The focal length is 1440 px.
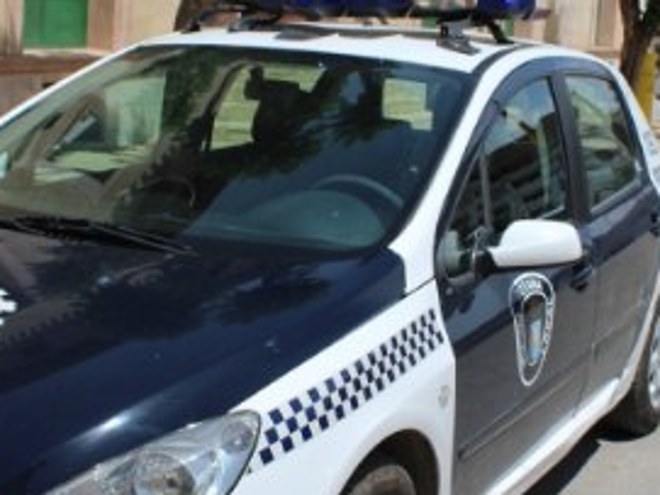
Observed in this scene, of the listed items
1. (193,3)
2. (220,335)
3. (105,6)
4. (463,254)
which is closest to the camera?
(220,335)

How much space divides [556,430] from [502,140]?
1.01 m

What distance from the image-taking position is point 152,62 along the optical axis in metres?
4.76

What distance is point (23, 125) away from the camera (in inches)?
181

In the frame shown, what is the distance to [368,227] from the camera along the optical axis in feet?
12.6

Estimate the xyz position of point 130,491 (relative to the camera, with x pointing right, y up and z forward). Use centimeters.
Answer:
(-39, -48, 285)

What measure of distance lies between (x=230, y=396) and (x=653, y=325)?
325 centimetres

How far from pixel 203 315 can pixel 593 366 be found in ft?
6.76

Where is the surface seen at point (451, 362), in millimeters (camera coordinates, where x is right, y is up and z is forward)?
(314, -296, 3699)

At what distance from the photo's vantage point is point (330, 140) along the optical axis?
421 centimetres

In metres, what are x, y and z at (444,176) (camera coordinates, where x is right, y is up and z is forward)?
(0.32, 0.20, 3.98)

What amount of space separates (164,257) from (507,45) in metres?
1.76

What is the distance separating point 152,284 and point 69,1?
38.4ft

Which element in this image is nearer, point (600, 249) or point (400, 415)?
point (400, 415)

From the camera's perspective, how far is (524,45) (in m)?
5.01

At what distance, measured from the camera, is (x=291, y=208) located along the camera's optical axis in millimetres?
3959

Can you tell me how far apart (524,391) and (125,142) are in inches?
56.8

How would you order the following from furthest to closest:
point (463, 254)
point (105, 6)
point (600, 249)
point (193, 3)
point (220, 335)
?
point (105, 6)
point (193, 3)
point (600, 249)
point (463, 254)
point (220, 335)

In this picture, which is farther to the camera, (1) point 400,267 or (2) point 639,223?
(2) point 639,223

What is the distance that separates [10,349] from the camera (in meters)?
3.14

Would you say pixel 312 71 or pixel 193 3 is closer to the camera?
pixel 312 71

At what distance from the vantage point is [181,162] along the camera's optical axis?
4.25m

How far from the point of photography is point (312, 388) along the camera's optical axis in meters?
3.15
